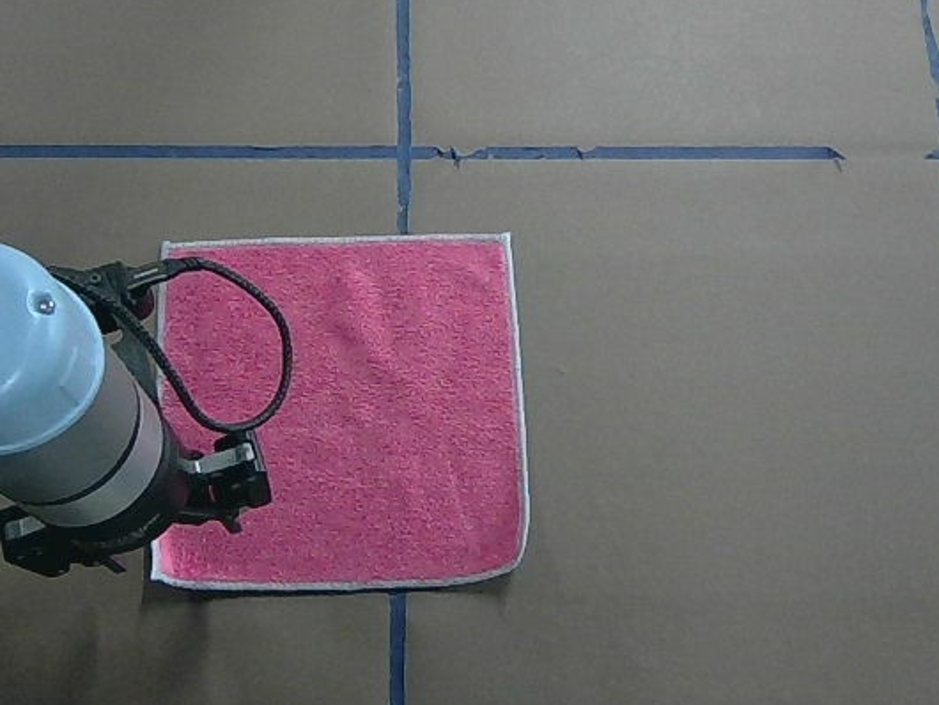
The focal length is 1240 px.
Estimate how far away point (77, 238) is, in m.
0.87
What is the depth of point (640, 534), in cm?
80.1
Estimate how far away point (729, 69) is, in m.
0.93
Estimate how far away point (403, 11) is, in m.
0.94
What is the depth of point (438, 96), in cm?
91.6
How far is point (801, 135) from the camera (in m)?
0.90
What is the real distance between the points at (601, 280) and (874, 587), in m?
0.27
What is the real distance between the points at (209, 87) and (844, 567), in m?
0.56
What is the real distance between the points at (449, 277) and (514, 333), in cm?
6.0
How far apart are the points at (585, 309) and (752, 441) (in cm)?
14.2
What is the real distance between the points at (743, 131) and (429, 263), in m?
0.25
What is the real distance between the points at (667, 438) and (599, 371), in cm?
6.4
